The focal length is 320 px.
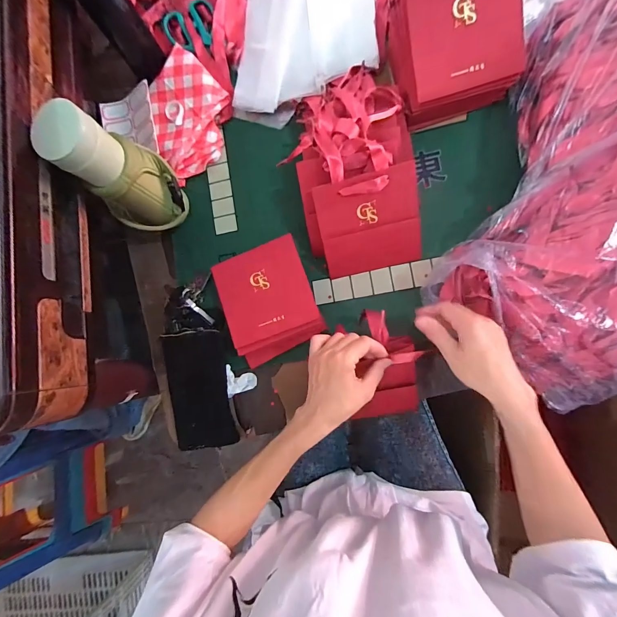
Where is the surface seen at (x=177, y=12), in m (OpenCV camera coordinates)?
(-0.231, -0.513, 0.597)

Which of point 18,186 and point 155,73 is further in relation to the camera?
point 155,73

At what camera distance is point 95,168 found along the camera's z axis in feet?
1.294

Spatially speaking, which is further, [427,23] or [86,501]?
[86,501]

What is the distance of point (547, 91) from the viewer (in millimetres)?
449

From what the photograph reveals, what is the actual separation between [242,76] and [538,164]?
0.470m

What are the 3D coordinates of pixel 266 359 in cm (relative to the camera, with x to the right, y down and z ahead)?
(-6.9, 8.5, 50.8)

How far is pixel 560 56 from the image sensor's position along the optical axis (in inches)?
17.61

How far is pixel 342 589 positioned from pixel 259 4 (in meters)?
0.823

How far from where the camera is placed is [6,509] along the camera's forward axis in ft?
3.038

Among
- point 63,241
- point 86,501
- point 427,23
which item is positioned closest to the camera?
point 63,241

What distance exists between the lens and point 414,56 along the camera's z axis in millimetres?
467

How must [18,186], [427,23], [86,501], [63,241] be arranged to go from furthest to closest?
1. [86,501]
2. [427,23]
3. [63,241]
4. [18,186]

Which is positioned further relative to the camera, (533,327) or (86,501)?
(86,501)

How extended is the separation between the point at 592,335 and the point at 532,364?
0.065 metres

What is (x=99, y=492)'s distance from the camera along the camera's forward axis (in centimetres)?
89.3

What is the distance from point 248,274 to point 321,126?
0.230 metres

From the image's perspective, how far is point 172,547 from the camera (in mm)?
329

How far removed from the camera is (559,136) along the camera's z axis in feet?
1.375

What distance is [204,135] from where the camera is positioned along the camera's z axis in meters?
0.561

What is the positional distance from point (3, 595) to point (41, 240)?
1427mm

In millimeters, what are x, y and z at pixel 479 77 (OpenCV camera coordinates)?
(230, -308, 475)

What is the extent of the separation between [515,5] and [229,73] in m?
0.410
